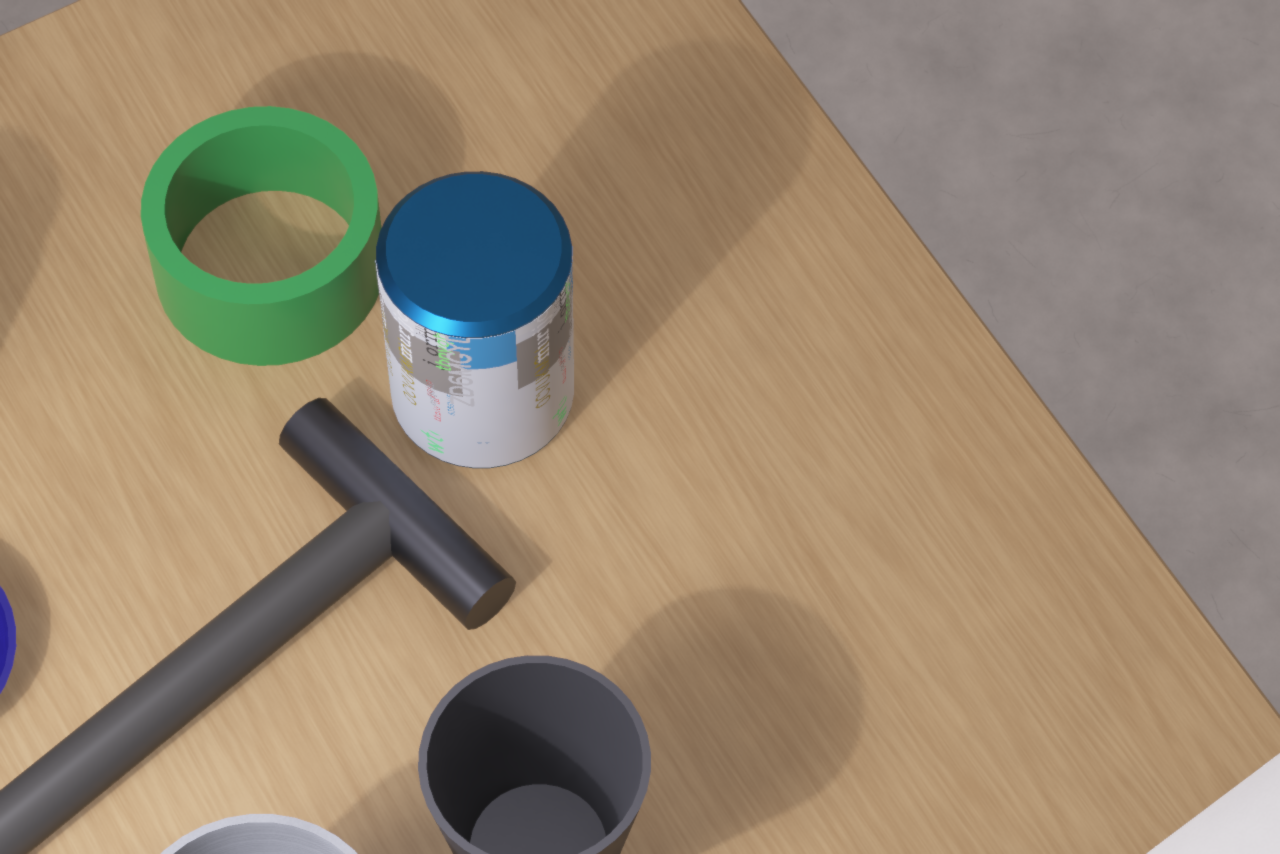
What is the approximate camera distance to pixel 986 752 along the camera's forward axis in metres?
1.190

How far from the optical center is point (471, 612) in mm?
1195

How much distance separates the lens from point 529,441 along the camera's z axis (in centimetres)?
123.6

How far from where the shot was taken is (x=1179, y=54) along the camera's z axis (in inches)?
89.87

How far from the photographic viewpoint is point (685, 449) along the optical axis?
1.254 m

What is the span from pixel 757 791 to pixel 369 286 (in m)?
0.264

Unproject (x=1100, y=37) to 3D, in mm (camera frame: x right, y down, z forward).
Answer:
(338, -286, 2289)

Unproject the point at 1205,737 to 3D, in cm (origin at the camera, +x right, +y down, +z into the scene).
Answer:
(21.7, 11.9, 119.5)

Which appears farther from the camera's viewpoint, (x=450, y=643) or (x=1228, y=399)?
(x=1228, y=399)

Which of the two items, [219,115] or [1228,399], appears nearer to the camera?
[219,115]

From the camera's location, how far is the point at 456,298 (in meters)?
1.158

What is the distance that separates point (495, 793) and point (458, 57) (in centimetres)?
34.6

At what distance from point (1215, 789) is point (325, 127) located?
0.442m

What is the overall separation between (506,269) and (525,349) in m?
0.032

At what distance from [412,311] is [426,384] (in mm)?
46

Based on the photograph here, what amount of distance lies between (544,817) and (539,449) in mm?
158

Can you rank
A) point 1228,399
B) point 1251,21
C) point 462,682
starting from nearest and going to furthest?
point 462,682 → point 1228,399 → point 1251,21

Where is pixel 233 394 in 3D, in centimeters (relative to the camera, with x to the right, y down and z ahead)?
(-16.5, -1.3, 126.3)

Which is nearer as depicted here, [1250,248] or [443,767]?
[443,767]

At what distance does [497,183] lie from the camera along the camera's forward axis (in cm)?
118.3

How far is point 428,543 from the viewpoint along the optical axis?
3.944 feet

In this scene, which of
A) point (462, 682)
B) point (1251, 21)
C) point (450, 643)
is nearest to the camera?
point (462, 682)

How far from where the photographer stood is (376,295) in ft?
4.212
